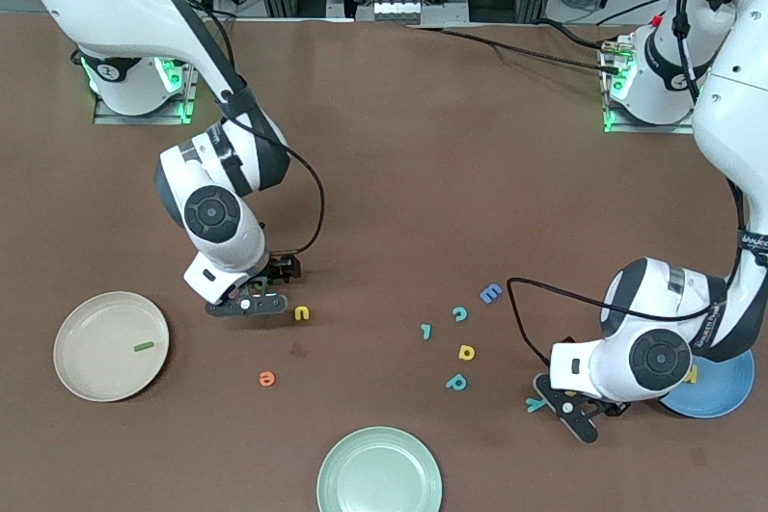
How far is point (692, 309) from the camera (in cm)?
74.3
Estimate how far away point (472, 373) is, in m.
1.097
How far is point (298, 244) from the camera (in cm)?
117.7
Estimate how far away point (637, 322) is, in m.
0.735
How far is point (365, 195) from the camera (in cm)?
121.1
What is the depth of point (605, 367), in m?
0.770
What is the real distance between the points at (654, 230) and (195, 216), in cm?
84.3
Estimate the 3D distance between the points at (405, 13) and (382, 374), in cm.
164.8
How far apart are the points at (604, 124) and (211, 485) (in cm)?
101.3
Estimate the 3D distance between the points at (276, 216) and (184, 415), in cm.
40.6
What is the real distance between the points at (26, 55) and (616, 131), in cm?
122.5
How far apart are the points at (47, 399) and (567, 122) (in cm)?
110.2
